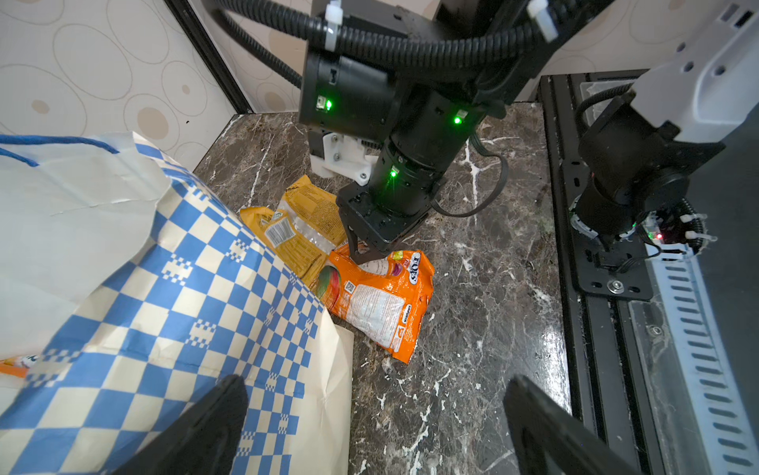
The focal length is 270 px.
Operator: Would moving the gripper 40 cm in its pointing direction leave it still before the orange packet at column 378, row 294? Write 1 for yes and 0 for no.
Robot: 0
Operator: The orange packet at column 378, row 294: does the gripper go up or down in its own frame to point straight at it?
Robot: Move the gripper down.
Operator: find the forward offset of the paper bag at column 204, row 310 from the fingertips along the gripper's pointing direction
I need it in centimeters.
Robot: Approximately 4.6 cm.
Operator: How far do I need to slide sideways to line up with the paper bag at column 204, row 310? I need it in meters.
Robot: Around 0.091 m left.
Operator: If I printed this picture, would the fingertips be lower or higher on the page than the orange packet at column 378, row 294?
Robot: In the picture, the fingertips appear lower than the orange packet at column 378, row 294.
